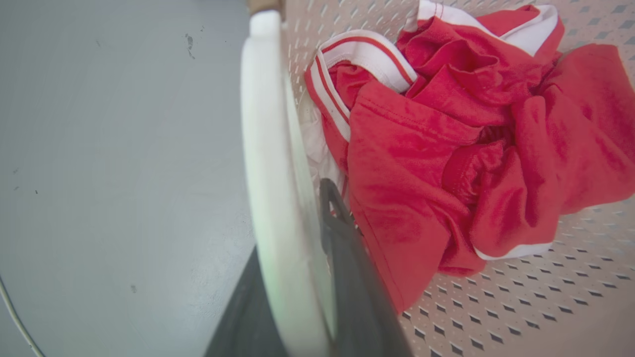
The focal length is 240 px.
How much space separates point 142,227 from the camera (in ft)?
1.389

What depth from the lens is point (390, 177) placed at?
7.28 inches

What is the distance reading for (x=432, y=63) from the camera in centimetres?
18.8

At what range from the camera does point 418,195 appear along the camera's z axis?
189 millimetres

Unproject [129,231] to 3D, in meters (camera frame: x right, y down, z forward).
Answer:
(-0.330, 0.111, 0.423)

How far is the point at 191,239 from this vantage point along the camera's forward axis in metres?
0.430

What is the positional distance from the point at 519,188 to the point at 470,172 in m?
0.036

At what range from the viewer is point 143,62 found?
0.409 meters

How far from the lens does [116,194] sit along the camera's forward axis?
417 millimetres

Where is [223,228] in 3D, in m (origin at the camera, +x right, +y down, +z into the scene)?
(-0.164, 0.104, 0.431)

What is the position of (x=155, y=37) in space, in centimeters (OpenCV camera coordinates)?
(-27.6, -22.6, 40.8)

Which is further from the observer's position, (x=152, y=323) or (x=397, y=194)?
(x=152, y=323)

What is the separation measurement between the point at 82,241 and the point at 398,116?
0.562m

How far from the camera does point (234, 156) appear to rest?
427 millimetres

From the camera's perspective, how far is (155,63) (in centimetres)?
41.0

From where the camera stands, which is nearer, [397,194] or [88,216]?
[397,194]

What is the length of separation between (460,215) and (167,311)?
0.510m

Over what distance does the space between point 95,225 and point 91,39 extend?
32.5 centimetres

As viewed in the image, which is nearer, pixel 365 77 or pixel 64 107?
pixel 365 77

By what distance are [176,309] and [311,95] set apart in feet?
1.556

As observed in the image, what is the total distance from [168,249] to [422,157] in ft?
1.462
